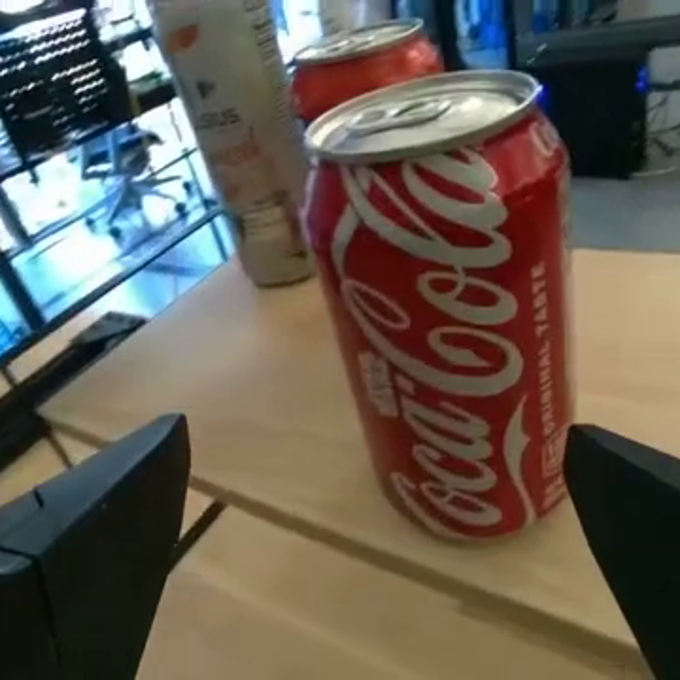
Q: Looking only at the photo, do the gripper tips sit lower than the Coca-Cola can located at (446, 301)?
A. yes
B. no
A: A.
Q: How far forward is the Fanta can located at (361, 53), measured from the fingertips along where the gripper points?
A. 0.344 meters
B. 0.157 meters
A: B.
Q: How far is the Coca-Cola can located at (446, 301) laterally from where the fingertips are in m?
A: 0.013 meters right
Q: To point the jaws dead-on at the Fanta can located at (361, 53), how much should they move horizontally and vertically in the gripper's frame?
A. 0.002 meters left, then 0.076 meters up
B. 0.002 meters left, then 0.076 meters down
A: A.
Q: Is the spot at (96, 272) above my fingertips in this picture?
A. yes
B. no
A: A.
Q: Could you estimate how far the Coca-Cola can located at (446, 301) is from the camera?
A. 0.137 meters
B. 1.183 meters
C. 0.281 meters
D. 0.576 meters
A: A.
